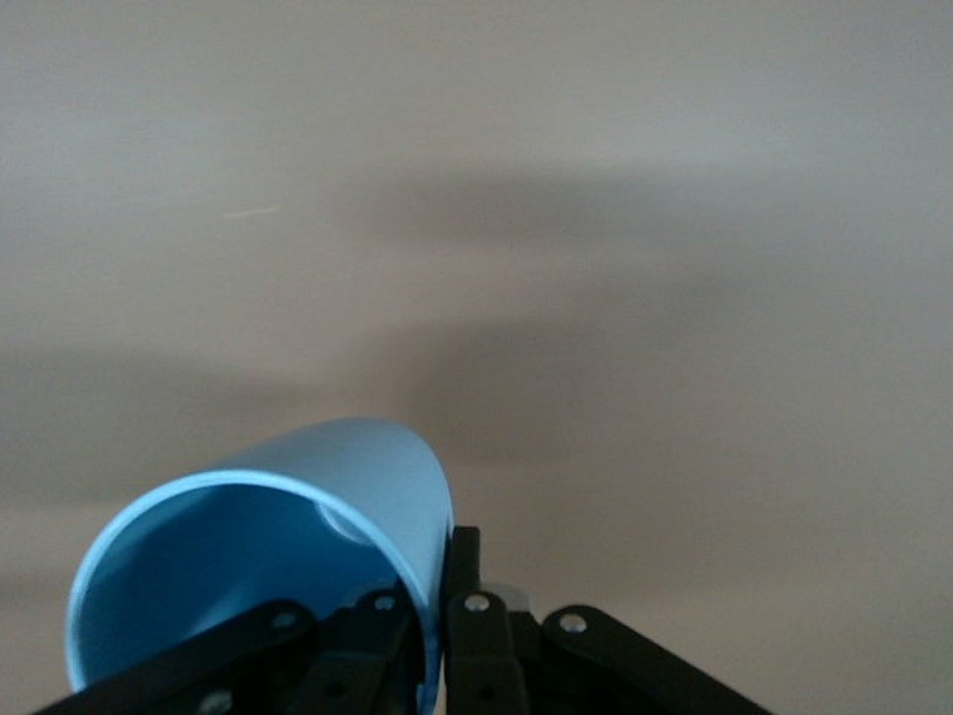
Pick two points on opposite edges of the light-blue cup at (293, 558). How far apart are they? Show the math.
Real size ~ 7.4 cm
Edges: (93, 545), (441, 568)
Apparent size = sqrt((441 - 93)**2 + (568 - 545)**2) = 349 px
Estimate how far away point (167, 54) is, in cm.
23.6
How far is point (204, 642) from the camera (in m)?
0.10
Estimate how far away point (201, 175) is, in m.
0.25
